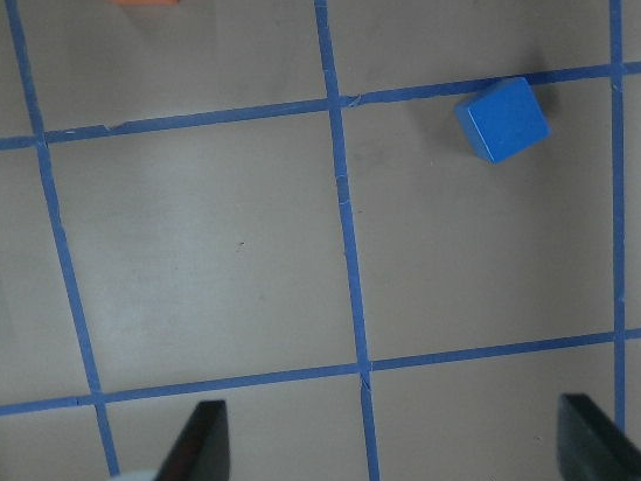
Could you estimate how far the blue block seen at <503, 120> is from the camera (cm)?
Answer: Roughly 40.6 cm.
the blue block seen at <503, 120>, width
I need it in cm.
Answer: I'd estimate 5.7 cm.
